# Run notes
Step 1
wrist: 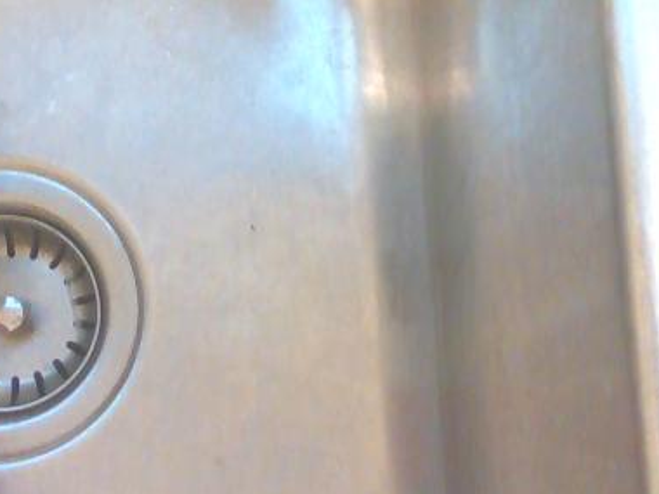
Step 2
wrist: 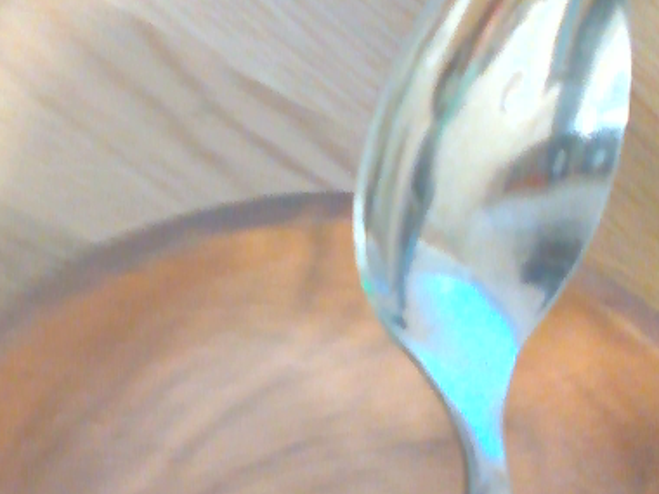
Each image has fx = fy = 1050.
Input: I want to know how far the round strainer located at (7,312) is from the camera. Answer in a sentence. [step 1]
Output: The round strainer located at (7,312) sits about 15.9 in away.
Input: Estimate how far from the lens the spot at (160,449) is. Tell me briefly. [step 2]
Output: About 8.2 in.
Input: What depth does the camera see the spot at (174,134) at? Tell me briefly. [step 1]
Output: 16.1 in, roughly.
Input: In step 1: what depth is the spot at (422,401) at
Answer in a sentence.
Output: It's 15.9 in away.
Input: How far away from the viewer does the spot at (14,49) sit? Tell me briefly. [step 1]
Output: Maybe 16.1 in.
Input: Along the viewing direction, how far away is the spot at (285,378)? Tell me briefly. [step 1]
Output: Estimated at 15.8 in.
